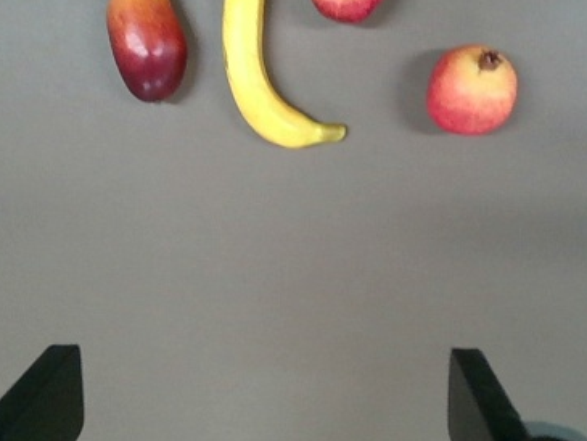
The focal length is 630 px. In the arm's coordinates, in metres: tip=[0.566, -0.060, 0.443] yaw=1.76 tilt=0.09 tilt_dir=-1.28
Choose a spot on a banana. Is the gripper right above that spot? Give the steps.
Banana: at (264, 110)
Spot straight below the gripper: (337, 163)
Offset right in the image ≈ -0.065 m
Offset up in the image ≈ 0.054 m
Image right, in the arm's axes = (cos(yaw), sin(yaw)) = (cos(1.76), sin(1.76)) = (-0.188, 0.982)
Image up, in the arm's axes = (-sin(yaw), cos(yaw)) = (-0.982, -0.188)
Move = offset right × image right + offset up × image up = -0.065 × (-0.188, 0.982) + 0.054 × (-0.982, -0.188) = (-0.041, -0.074) m
Goal = tip + move = (0.566, -0.060) + (-0.041, -0.074) = (0.525, -0.134) m
Length of the move = √((-0.041)² + (-0.074)²) = 0.085 m
Lined up (within 0.02 m)? 0.085 ≥ 0.02, so no
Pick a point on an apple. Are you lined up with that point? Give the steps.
Apple: at (472, 82)
Spot straight below the gripper: (337, 163)
Offset right in the image ≈ 0.114 m
Offset up in the image ≈ 0.077 m
Image right, in the arm's axes = (cos(yaw), sin(yaw)) = (cos(1.76), sin(1.76)) = (-0.188, 0.982)
Image up, in the arm's axes = (-sin(yaw), cos(yaw)) = (-0.982, -0.188)
Move = offset right × image right + offset up × image up = 0.114 × (-0.188, 0.982) + 0.077 × (-0.982, -0.188) = (-0.097, 0.097) m
Goal = tip + move = (0.566, -0.060) + (-0.097, 0.097) = (0.469, 0.037) m
Length of the move = √((-0.097)² + 0.097²) = 0.137 m
Lined up (within 0.02 m)? 0.137 ≥ 0.02, so no
